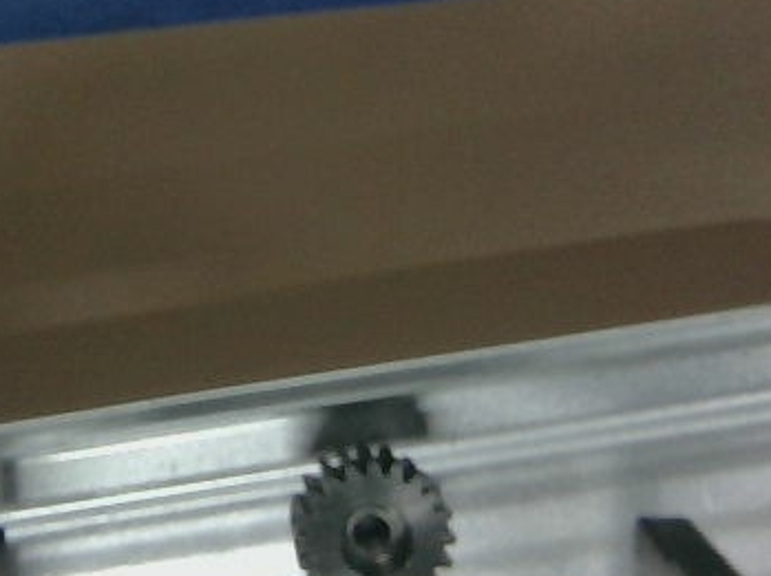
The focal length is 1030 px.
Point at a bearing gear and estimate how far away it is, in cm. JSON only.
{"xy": [374, 532], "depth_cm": 13.8}
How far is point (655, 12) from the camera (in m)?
0.15
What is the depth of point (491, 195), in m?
0.15
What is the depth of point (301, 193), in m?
0.15
